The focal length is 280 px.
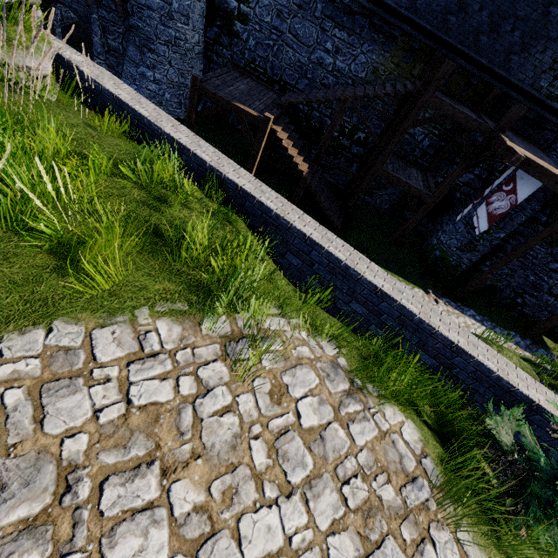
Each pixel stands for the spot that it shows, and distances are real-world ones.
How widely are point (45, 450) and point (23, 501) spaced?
0.93 feet

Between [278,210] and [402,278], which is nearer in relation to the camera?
[278,210]

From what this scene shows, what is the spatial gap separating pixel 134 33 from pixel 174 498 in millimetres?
16919

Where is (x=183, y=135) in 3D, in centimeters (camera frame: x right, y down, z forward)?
(-179, -269, 524)

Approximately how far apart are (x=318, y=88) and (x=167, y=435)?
643 inches

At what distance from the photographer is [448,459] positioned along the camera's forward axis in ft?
10.9

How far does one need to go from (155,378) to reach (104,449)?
598mm

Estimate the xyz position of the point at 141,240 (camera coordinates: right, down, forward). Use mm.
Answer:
(-1655, -468, 3363)

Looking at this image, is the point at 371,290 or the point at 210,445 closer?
the point at 210,445

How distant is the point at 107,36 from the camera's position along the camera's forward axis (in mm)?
12688

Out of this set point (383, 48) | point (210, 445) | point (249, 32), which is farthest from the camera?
point (249, 32)

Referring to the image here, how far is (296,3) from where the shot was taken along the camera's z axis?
1219 centimetres

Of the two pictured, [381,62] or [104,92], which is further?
[381,62]

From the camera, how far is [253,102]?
11.4 metres

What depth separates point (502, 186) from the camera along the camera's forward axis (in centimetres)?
1036

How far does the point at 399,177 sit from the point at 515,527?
12.3 metres

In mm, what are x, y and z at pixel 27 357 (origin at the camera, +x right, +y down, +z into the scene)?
(-2025, 635, 2246)

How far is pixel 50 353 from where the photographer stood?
2.32 metres

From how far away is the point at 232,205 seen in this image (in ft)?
17.3

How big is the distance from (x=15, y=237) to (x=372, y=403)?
4212mm

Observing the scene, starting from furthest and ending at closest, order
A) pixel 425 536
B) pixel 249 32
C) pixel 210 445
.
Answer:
pixel 249 32 → pixel 425 536 → pixel 210 445

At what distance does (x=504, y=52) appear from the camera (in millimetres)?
11211

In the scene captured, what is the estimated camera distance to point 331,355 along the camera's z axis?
3588mm
